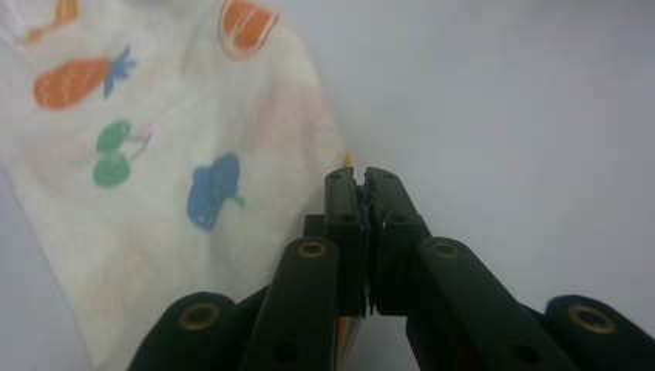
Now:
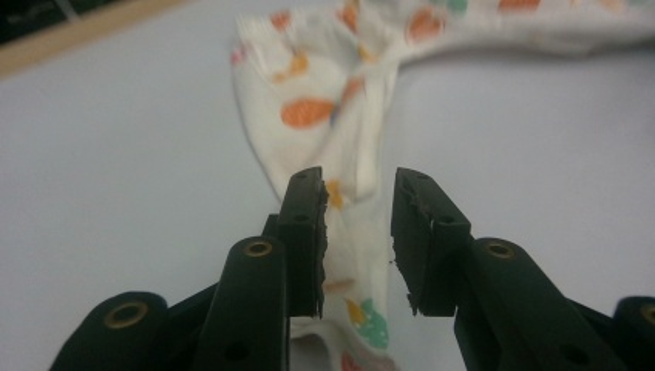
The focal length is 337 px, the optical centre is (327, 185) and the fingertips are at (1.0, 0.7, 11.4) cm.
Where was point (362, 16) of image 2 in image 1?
out of view
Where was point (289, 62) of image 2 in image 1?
[55, 9]
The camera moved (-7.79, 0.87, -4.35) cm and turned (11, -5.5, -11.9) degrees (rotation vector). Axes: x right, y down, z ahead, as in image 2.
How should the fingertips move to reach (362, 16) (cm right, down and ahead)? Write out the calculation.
Same point in image 1: out of view, so can't triangulate
Depth ≈ 26.1 cm
Right of the camera ≈ 2.7 cm
Down from the camera ≈ -13.3 cm
From the fingertips = (right, down, depth) - fingertips = (2.7, -13.3, 26.1) - (1.0, 0.7, 11.4) = (1.7, -14.0, 14.7) cm
Is that point where the fingertips would close? no
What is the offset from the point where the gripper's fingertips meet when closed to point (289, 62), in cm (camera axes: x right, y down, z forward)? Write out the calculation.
Same point in image 1: (55, 9)
Lens distortion: small
Without the rotation = (55, 9) rotated by (-11, 5.5, 11.9) degrees = (153, 52)
Disparity in x = 153 - 289 = -136 px
Pixels from centre = 153 - 327 = -174 px
Depth = (focal length · move right - pixels from centre · move ahead) / disparity = (337 · (-7.79) - (-174) · (-4.35)) / (-136) = (-2625.23 - 756.9) / (-136) = -3382.13 / (-136) = 24.9 cm
Right of the camera = (x - centre x) · depth / focal length = (289 - 327) · 24.9 / 337 = -2.8 cm
Down from the camera = (y - centre y) · depth / focal length = (62 - 185) · 24.9 / 337 = -9.1 cm
From the fingertips = (right, down, depth) - fingertips = (-2.8, -9.1, 24.9) - (1.0, 0.7, 11.4) = (-3.8, -9.8, 13.5) cm
Is that point where the fingertips would close? no
